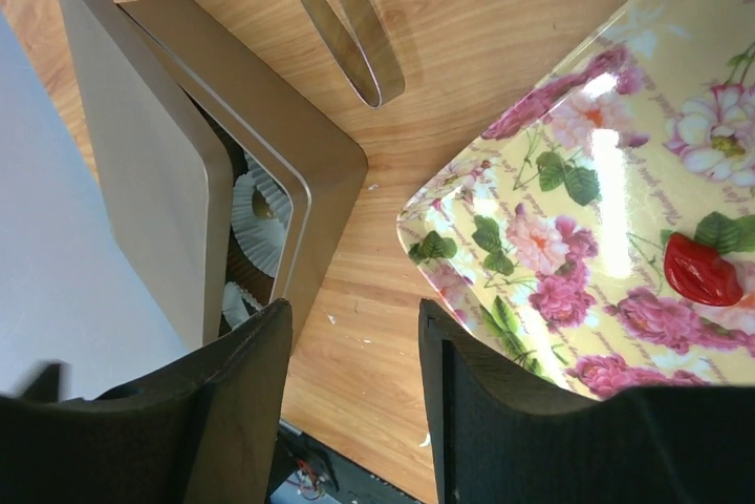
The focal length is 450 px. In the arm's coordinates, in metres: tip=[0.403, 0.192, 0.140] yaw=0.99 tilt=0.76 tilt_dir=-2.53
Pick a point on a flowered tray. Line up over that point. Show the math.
Flowered tray: at (655, 146)
Spot straight below the gripper: (515, 190)
Gap right in the picture: about 0.052 m
Gap up in the picture: about 0.036 m
Picture right, in the arm's axes = (cos(yaw), sin(yaw)) = (cos(0.99), sin(0.99)) = (0.549, 0.836)
Picture up, in the arm's axes = (-sin(yaw), cos(yaw)) = (-0.836, 0.549)
Move = gap right * picture right + gap up * picture up = 0.052 * (0.549, 0.836) + 0.036 * (-0.836, 0.549) = (-0.002, 0.063) m
Goal = tip + move = (0.403, 0.192) + (-0.002, 0.063) = (0.401, 0.255) m
Distance to move = sqrt((-0.002)^2 + 0.063^2) = 0.063 m
Already lined up (within 0.02 m)? 0.063 >= 0.02, so no
